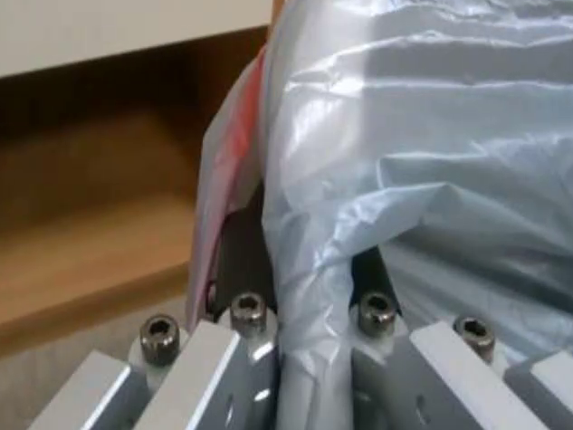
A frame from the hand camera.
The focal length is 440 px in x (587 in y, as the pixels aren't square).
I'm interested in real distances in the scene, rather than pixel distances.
Straight-line distance, the spot at (141, 197) to the spot at (138, 146): 6.1cm.
The range from the camera to the spot at (107, 174) is 49.8cm.
The z-distance from the camera to the spot at (138, 146) is 52.6cm.
From where the picture was taken, the spot at (63, 325) is about 45.7cm away.
From the spot at (63, 325) to the spot at (89, 137) it is 17.2cm.
Between the spot at (42, 369) and the spot at (100, 86), the one that comes first in depth is the spot at (42, 369).
The vector from the spot at (42, 369) to the spot at (100, 86) has a length of 27.5cm.
